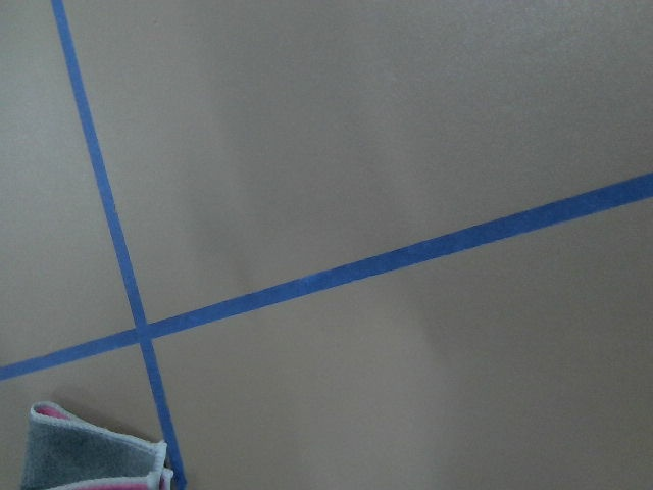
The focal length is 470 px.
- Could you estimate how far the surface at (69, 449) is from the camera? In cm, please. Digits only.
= 32
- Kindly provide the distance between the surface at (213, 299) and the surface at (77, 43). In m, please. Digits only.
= 0.20
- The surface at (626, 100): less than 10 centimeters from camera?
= no
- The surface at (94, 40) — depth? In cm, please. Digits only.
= 32
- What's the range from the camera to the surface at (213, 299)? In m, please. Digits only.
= 0.29
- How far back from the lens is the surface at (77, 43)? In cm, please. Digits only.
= 32
